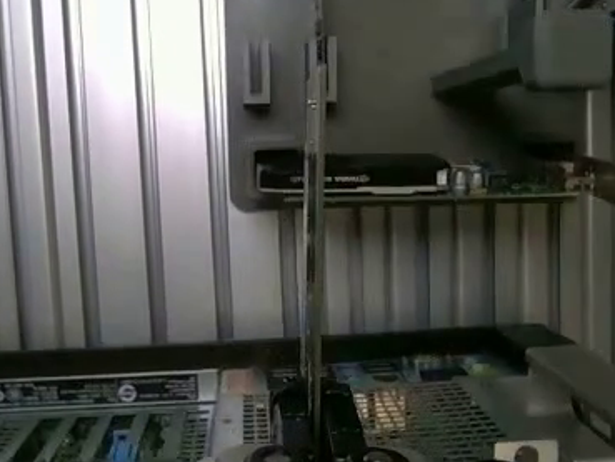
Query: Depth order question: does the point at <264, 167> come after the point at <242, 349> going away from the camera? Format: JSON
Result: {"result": false}
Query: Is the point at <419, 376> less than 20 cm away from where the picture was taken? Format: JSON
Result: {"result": false}
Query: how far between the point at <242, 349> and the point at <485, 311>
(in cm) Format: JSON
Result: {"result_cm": 14.7}
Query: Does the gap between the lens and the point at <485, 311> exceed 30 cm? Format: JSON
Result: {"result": true}
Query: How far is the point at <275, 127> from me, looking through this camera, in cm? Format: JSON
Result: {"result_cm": 36.9}
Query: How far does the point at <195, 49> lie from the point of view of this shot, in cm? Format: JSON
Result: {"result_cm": 36.8}
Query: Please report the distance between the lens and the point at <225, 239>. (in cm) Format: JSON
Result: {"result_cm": 38.3}
